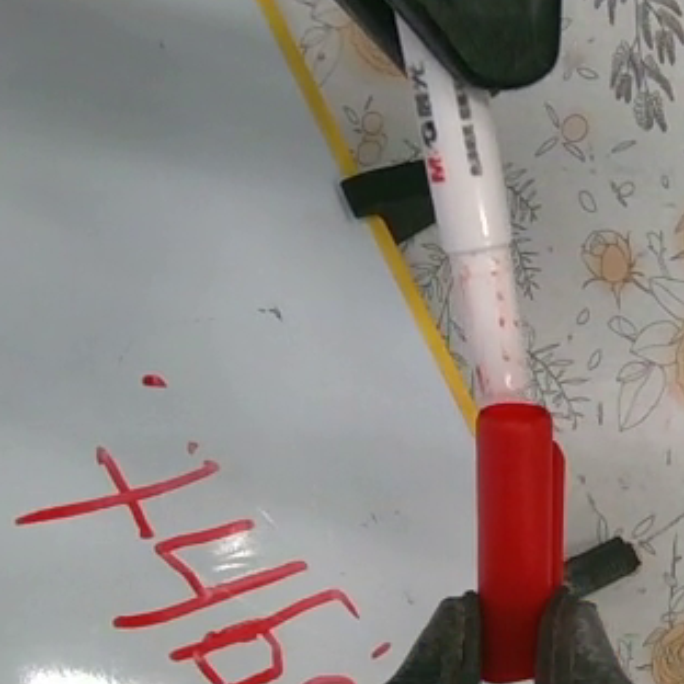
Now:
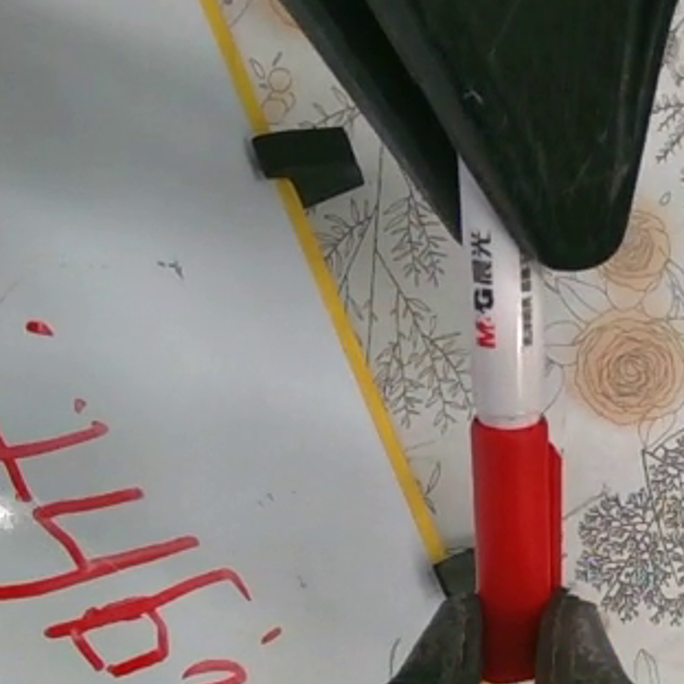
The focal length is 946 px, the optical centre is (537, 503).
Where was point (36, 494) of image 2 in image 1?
[157, 531]
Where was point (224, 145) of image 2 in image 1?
[315, 192]
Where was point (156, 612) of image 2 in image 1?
[270, 633]
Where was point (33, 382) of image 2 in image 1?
[150, 430]
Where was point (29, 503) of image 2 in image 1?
[151, 539]
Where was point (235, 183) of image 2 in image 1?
[327, 226]
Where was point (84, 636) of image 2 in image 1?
[205, 658]
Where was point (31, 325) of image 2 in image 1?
[147, 379]
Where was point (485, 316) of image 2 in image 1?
moved
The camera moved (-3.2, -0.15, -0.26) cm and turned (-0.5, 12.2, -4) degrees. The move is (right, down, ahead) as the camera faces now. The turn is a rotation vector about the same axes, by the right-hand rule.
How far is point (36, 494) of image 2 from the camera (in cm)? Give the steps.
Match in image 1: (157, 531)
Lens distortion: small
Without the rotation = (157, 531) rotated by (0.5, -12.2, 4) degrees = (-104, 488)
Parallax in x = -104 − 36 = -140 px
Pixels from centre = -104 − 537 = -641 px
Depth = (focal length × move right − pixels from centre × move ahead) ÷ parallax = (946 × (-3.2) − (-641) × (-0.26)) ÷ (-140) = (-3027.2 − 166.66) ÷ (-140) = -3193.86 ÷ (-140) = 22.8 cm
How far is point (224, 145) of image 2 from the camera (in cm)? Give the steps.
Match in image 1: (315, 192)
Lens distortion: small
Without the rotation = (315, 192) rotated by (0.5, -12.2, 4) degrees = (112, 136)
Parallax in x = 112 − 224 = -112 px
Pixels from centre = 112 − 537 = -425 px
Depth = (focal length × move right − pixels from centre × move ahead) ÷ parallax = (946 × (-3.2) − (-425) × (-0.26)) ÷ (-112) = (-3027.2 − 110.5) ÷ (-112) = -3137.7 ÷ (-112) = 28.0 cm
